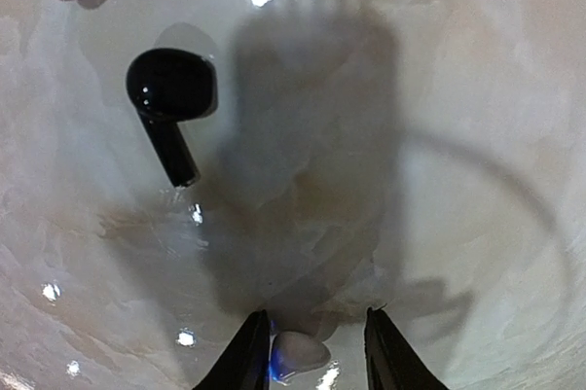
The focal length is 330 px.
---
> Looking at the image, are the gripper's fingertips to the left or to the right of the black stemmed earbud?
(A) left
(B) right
B
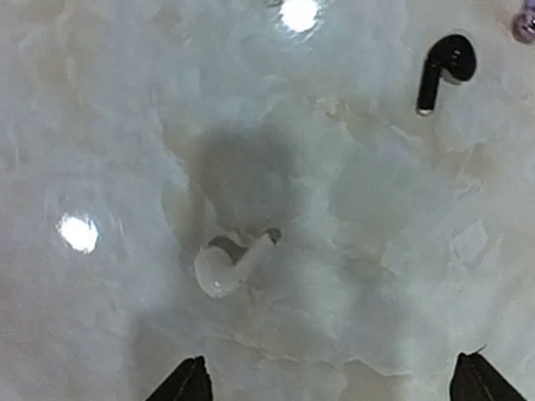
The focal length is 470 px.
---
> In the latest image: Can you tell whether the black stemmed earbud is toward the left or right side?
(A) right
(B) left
A
